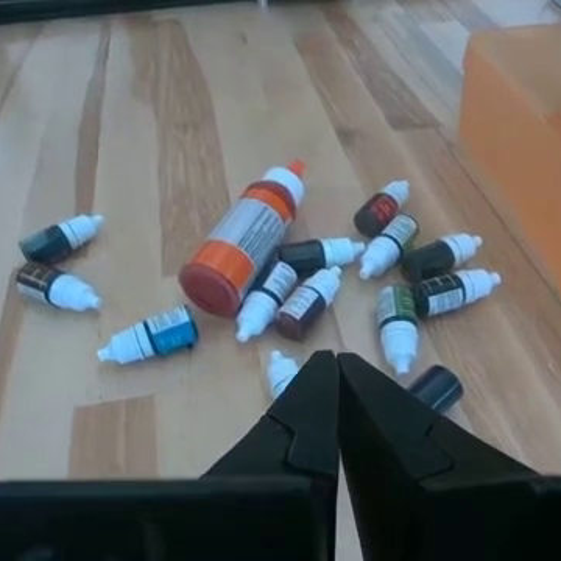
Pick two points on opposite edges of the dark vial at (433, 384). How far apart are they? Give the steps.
True size ≈ 1.8 cm
Endpoints: (422, 373), (453, 404)
Size in pixels = √((453 - 422)² + (404 - 373)²) = 44 px
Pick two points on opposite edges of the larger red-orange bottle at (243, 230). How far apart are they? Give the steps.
True size ≈ 3.1 cm
Endpoints: (223, 218), (273, 249)
Size in pixels = √((273 - 223)² + (249 - 218)²) = 59 px
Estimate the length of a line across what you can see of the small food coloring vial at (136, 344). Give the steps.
True size ≈ 4.8 cm
Endpoints: (98, 358), (193, 324)
Size in pixels = √((193 - 98)² + (358 - 324)²) = 101 px
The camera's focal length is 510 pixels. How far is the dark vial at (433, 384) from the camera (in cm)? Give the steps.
Depth = focal length · true size / size in pixels = 510 · 1.8 / 44 = 20.9 cm
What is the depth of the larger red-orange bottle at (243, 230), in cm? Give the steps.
Depth = focal length · true size / size in pixels = 510 · 3.1 / 59 = 26.8 cm
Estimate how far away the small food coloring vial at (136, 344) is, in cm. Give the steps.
Depth = focal length · true size / size in pixels = 510 · 4.8 / 101 = 24.2 cm
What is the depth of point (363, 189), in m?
0.339
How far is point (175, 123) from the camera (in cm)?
39.8
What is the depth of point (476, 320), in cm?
26.6
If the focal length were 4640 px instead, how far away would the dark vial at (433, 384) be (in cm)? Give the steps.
Depth = focal length · true size / size in pixels = 4640 · 1.8 / 44 = 189.8 cm
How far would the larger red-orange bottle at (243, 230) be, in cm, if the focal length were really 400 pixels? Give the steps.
Depth = focal length · true size / size in pixels = 400 · 3.1 / 59 = 21.0 cm
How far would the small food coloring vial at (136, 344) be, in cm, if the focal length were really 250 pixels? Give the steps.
Depth = focal length · true size / size in pixels = 250 · 4.8 / 101 = 11.9 cm
